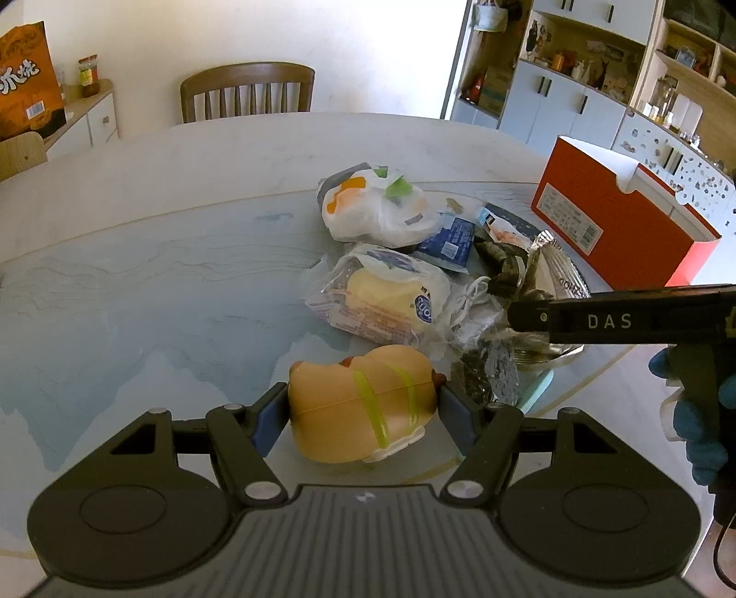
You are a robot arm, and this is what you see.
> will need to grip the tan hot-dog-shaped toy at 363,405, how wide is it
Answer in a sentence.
The tan hot-dog-shaped toy at 363,405 is approximately 5.9 centimeters in width.
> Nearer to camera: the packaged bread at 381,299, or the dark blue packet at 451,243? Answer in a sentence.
Measured from the camera, the closer of the packaged bread at 381,299 and the dark blue packet at 451,243 is the packaged bread.
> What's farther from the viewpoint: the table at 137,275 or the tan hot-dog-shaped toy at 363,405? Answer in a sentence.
Of the table at 137,275 and the tan hot-dog-shaped toy at 363,405, the camera is farther from the table.
